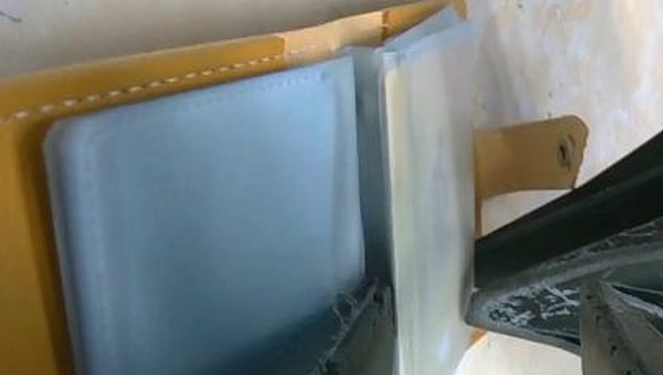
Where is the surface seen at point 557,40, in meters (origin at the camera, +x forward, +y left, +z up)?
(0.259, -0.085, 0.056)

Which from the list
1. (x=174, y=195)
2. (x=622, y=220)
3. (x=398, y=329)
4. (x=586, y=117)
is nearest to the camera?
(x=174, y=195)

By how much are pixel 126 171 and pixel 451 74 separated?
0.334 feet

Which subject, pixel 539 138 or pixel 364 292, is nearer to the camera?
pixel 364 292

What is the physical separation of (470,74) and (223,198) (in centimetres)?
10.4

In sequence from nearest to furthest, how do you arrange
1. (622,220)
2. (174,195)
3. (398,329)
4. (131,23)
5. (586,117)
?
1. (174,195)
2. (131,23)
3. (398,329)
4. (622,220)
5. (586,117)

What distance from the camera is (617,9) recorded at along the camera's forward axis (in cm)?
30.3

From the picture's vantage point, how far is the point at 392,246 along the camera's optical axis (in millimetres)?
151

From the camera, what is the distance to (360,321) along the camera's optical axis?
0.119 m

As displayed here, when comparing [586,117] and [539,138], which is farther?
[586,117]

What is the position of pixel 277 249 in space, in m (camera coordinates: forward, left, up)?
(0.128, 0.009, -0.011)

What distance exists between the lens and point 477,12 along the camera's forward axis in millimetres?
218

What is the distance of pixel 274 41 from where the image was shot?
132mm

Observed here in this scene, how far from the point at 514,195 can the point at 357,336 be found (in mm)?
131

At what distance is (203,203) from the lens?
11.3cm

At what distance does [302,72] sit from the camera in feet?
0.433

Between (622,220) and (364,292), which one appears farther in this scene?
(622,220)

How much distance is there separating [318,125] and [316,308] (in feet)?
0.114

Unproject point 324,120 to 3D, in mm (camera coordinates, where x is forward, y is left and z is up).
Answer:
(137, 1, 13)

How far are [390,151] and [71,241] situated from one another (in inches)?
2.69

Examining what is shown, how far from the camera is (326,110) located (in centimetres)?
13.7

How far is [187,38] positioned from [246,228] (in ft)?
0.143

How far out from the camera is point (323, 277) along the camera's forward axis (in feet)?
0.455
